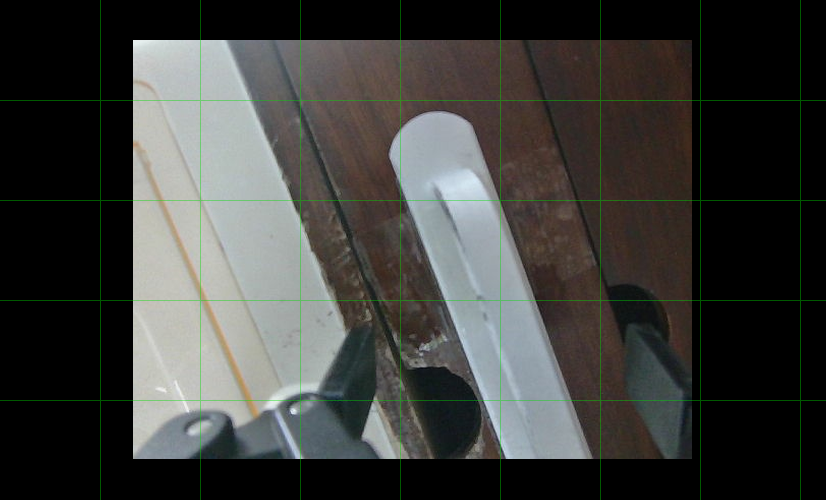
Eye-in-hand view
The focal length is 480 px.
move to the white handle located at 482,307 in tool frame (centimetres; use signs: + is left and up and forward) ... (+1, +2, -2)
